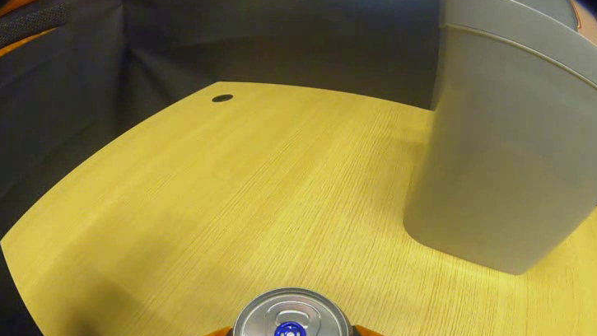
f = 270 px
1. Tell me which of the wooden table near (x=257, y=189) and the surface at (x=388, y=36) is more distant from the lens.
the surface at (x=388, y=36)
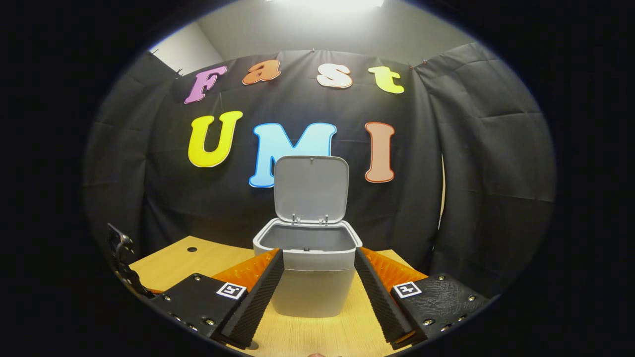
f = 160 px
2. Tell me which of the grey plastic bin near (x=307, y=270) and the surface at (x=432, y=95) is more distant from the lens.
the surface at (x=432, y=95)
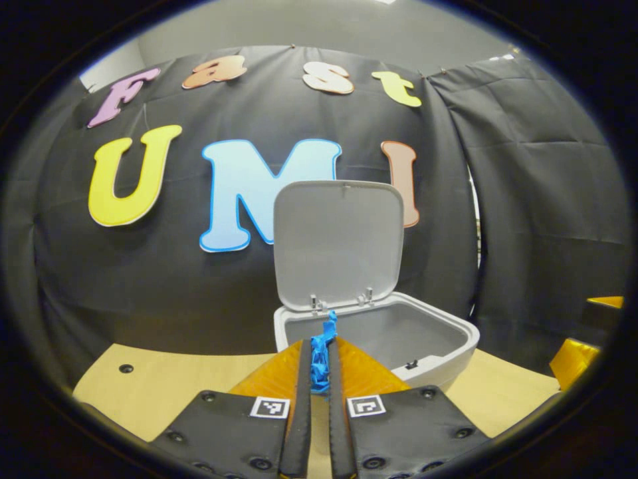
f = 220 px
3. Tell me which of the surface at (x=208, y=367) and the surface at (x=336, y=244) is more distant from the lens.
the surface at (x=208, y=367)
